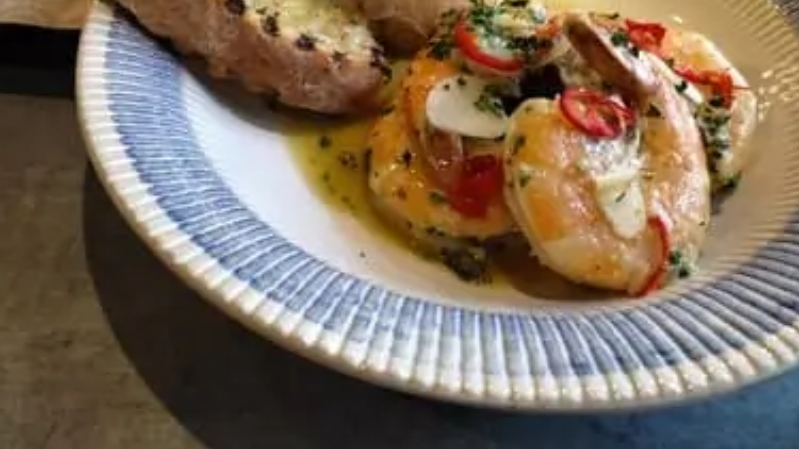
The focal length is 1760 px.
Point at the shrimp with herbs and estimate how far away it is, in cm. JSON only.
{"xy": [610, 171], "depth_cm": 50.5}
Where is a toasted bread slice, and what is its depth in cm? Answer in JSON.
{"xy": [241, 20], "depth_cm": 55.1}
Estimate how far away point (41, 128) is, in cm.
59.3
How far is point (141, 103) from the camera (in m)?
0.53
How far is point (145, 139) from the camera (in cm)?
51.7
